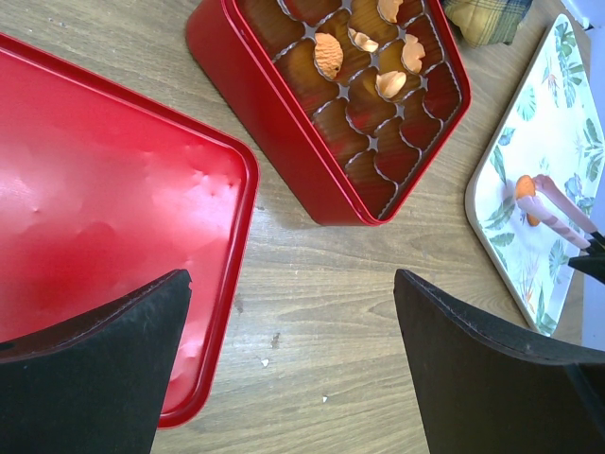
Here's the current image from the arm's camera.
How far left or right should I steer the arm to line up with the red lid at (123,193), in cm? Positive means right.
-9.9
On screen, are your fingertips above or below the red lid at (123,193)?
below
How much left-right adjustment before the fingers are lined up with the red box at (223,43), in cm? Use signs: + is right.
-4.0
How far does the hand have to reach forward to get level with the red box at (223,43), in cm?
13.6
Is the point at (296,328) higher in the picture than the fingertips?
no
